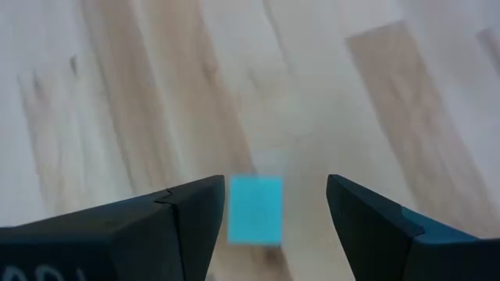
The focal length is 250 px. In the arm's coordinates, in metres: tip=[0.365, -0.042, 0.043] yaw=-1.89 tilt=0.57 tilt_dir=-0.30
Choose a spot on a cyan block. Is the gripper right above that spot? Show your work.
Cyan block: pixel (255, 201)
Where the gripper would land: (271, 189)
Gap right in the picture: about -0.009 m
Gap up in the picture: about -0.007 m
Picture right, in the arm's axes = (cos(yaw), sin(yaw)) = (cos(-1.89), sin(-1.89)) = (-0.314, -0.949)
Picture up, in the arm's axes = (-sin(yaw), cos(yaw)) = (0.949, -0.314)
Move = gap right * picture right + gap up * picture up = -0.009 * (-0.314, -0.949) + (-0.007) * (0.949, -0.314) = (-0.004, 0.011) m
New position = tip + move = (0.365, -0.042) + (-0.004, 0.011) = (0.361, -0.031) m
Distance to move = sqrt((-0.004)^2 + 0.011^2) = 0.012 m
Lined up (within 0.02 m)? 0.012 < 0.02, so yes
